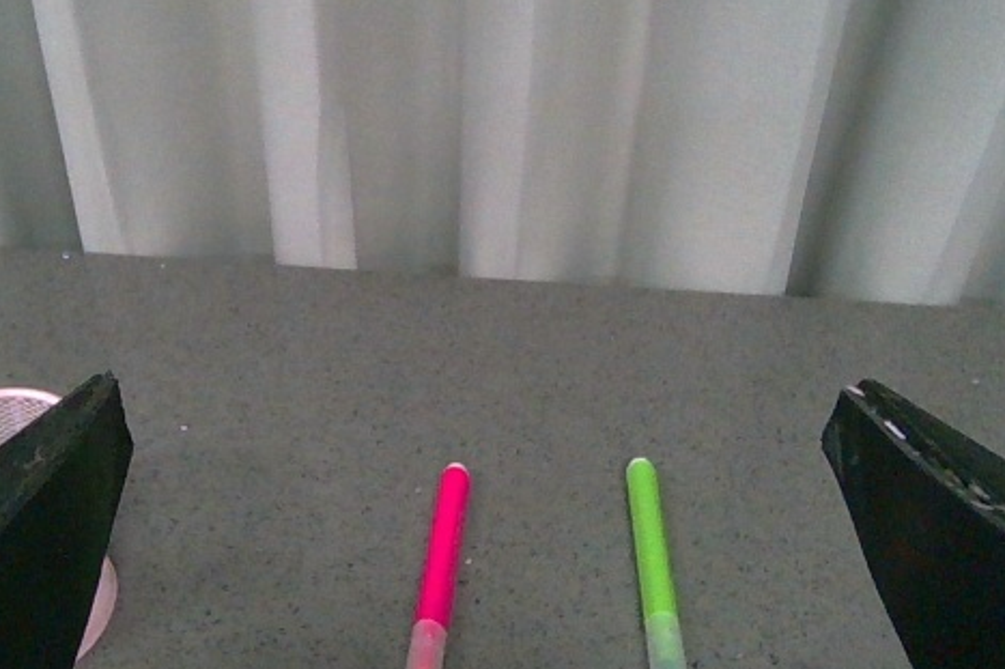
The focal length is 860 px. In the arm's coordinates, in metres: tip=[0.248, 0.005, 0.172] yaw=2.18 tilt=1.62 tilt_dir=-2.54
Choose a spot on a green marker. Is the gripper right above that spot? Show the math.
Green marker: pixel (655, 577)
Going straight down, the gripper lands: below the picture
Offset right in the picture ≈ 0.108 m
Offset up in the picture ≈ 0.202 m
Picture right, in the arm's axes = (cos(yaw), sin(yaw)) = (cos(2.18), sin(2.18)) = (-0.572, 0.820)
Picture up, in the arm's axes = (-sin(yaw), cos(yaw)) = (-0.820, -0.572)
Move = offset right × picture right + offset up × picture up = 0.108 × (-0.572, 0.820) + 0.202 × (-0.820, -0.572) = (-0.227, -0.027) m
New position = tip + move = (0.248, 0.005) + (-0.227, -0.027) = (0.021, -0.022) m
Distance to move = √((-0.227)² + (-0.027)²) = 0.229 m
Lined up (within 0.02 m)? 0.229 ≥ 0.02, so no
